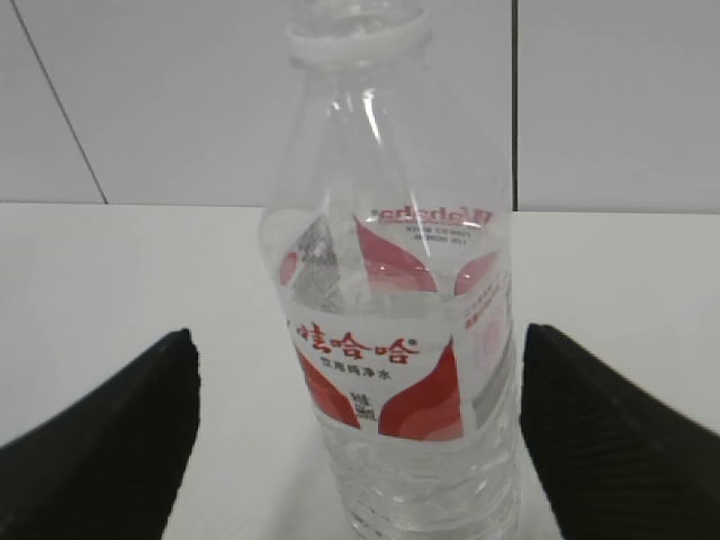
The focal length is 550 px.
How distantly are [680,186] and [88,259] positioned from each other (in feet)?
1.552

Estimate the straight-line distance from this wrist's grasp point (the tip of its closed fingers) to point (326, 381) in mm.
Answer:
33

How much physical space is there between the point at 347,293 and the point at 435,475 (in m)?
0.067

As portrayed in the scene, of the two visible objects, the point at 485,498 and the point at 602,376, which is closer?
the point at 602,376

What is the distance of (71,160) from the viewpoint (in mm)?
551

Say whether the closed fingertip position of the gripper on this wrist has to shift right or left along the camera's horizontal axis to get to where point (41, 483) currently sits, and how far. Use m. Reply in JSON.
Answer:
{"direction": "left", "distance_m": 0.038}

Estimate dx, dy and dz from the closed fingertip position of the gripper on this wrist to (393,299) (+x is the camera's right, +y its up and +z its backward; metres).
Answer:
(0.008, 0.014, -0.008)

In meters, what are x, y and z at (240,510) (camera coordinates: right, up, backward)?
(-0.059, -0.125, -0.266)

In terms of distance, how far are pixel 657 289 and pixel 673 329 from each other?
34mm

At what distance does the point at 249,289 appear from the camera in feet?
1.348

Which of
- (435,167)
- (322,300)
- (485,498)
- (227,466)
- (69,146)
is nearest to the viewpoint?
(322,300)

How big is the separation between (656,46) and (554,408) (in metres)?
0.312

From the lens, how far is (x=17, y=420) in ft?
1.128

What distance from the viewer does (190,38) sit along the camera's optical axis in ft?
1.391

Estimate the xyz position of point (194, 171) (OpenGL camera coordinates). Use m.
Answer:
(-0.154, 0.072, -0.505)

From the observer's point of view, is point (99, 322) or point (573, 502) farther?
point (99, 322)

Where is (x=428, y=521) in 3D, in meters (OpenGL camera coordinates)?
(0.021, -0.086, -0.177)

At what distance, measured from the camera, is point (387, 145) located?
0.424 metres

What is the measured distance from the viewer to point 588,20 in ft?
1.101

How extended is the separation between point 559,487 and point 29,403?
358 millimetres

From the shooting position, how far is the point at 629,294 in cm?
33.7

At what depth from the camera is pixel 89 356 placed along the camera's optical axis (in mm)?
381

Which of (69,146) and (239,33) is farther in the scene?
(69,146)

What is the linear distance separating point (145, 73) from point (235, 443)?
1.031 ft

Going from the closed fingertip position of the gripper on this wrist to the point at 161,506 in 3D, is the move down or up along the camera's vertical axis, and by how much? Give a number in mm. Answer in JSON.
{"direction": "down", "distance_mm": 21}

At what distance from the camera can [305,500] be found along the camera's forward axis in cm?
26.5

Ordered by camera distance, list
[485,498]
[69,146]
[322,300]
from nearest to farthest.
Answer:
[322,300] < [485,498] < [69,146]
